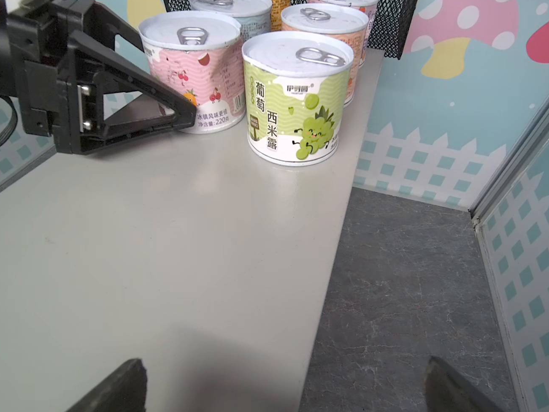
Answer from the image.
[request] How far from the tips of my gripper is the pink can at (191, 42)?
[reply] That's about 20.1 centimetres.
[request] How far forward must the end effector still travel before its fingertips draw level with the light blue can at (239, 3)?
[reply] Roughly 25.6 centimetres.
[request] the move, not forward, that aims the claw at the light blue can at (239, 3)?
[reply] Roughly 3.8 centimetres to the left and 13.4 centimetres up.
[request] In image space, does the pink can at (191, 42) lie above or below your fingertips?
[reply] The pink can at (191, 42) appears above the fingertips in the camera image.
